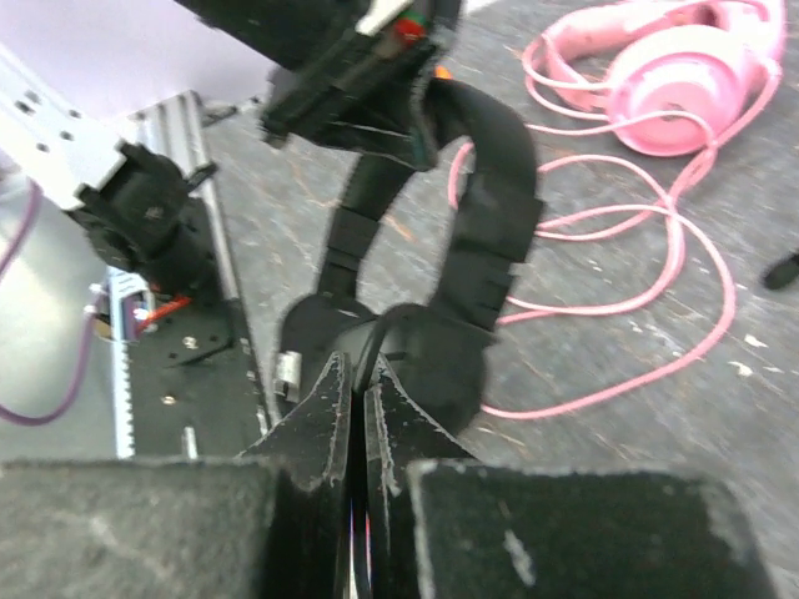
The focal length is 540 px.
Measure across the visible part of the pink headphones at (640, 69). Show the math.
Actual span: about 23.0 cm
Edge pixels: (527, 69), (778, 69)
Span in pixels = 778 - 527 = 251 px
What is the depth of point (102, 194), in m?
0.404
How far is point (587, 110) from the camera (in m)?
0.482
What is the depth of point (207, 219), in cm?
57.0
